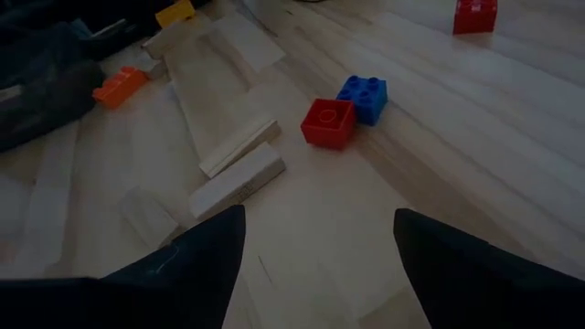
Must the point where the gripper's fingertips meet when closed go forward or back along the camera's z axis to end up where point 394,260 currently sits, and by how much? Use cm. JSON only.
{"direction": "forward", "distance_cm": 5.6}

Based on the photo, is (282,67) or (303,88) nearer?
(303,88)

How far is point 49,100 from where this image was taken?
0.38 m

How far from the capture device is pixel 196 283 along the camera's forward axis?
65 millimetres

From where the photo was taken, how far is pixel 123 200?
0.25 m

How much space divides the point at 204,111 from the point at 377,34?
0.658 feet

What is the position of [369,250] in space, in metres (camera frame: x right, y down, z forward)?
(0.044, 0.049, 0.173)

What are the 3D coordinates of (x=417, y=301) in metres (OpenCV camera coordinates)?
(0.062, 0.068, 0.149)

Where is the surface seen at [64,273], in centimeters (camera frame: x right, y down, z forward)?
(-18.3, 8.6, 23.4)

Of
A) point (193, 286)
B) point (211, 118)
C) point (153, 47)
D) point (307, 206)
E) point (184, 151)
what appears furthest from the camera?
point (153, 47)

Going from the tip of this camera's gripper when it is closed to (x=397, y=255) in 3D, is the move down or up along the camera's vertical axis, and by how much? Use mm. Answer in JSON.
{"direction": "down", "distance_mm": 32}

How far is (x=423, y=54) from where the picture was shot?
0.27m

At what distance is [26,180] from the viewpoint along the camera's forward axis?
1.131ft

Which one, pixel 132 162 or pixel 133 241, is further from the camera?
pixel 132 162

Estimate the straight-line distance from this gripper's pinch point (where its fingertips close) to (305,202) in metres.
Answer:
0.10

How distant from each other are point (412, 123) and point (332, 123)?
6.1 centimetres

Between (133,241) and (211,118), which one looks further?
(211,118)

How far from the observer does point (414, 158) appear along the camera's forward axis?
0.20m

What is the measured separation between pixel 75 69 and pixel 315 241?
43.0cm

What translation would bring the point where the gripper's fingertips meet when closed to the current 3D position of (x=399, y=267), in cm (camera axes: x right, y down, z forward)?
(4.7, 3.7, 5.3)

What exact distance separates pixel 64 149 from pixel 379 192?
38.2 cm

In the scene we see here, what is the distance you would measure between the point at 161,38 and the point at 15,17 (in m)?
0.56

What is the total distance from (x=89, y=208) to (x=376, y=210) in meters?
0.26

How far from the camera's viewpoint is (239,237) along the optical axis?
96mm

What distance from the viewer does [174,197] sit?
0.25 metres

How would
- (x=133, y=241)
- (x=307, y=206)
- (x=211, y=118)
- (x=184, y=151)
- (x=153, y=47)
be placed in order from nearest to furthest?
(x=307, y=206)
(x=133, y=241)
(x=184, y=151)
(x=211, y=118)
(x=153, y=47)

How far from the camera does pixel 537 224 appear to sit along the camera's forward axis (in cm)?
15.4
